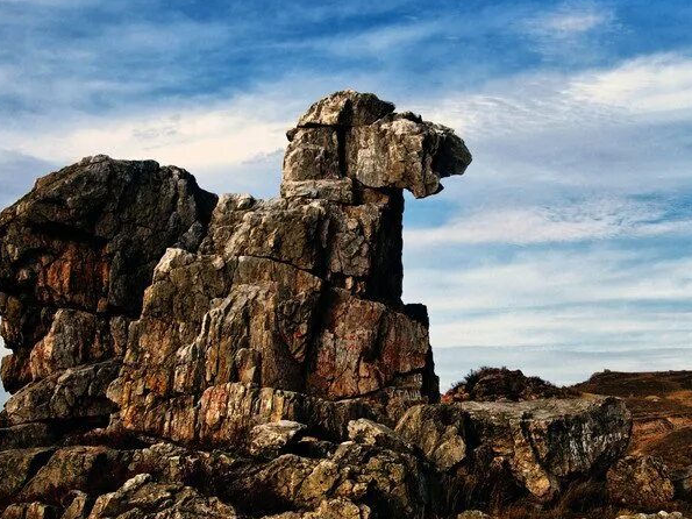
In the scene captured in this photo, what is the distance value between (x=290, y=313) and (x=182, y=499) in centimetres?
1226

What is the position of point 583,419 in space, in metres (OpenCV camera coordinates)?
(9.87, 6.68, 36.43)

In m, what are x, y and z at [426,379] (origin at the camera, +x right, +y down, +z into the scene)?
(3.74, 5.54, 41.19)

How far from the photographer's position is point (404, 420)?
36.7 m

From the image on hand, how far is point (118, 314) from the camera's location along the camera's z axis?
156ft

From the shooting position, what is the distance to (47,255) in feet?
157

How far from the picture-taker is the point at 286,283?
136ft

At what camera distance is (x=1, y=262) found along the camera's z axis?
159ft

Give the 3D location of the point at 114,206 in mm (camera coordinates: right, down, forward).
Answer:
(-11553, -2689, 47567)

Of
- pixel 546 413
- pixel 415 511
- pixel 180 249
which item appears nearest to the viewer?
pixel 415 511

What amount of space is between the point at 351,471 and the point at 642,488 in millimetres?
12697

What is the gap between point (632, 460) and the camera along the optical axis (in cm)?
3631

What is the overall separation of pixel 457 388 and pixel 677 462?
590 inches

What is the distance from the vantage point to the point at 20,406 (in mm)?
44220

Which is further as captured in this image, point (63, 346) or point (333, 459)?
point (63, 346)

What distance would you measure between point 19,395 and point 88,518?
16.2 metres

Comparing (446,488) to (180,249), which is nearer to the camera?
(446,488)

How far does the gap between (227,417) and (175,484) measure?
26.6ft

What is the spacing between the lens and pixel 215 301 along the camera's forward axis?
137ft

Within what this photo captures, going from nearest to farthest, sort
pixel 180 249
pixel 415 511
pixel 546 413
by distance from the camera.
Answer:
pixel 415 511 < pixel 546 413 < pixel 180 249

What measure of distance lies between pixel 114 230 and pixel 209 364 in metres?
11.1

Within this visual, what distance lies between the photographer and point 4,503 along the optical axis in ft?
112

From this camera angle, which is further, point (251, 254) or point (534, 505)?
point (251, 254)
